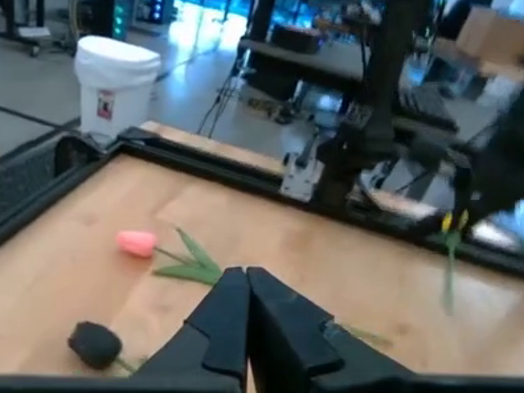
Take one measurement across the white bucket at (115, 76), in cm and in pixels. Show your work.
Physical size: about 40.0 cm
Edge pixels: (80, 84), (148, 104)
Apparent size = sqrt((148 - 80)^2 + (104 - 84)^2) = 71 px
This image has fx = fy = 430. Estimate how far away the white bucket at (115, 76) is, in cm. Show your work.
Distance = focal length * physical size / apparent size = 430 * 40.0 / 71 = 242.3 cm
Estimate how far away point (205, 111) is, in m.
3.643
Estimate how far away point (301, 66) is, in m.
1.161
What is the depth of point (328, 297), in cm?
54.0
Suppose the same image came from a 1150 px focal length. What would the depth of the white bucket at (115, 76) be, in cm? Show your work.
Distance = focal length * physical size / apparent size = 1150 * 40.0 / 71 = 647.9 cm
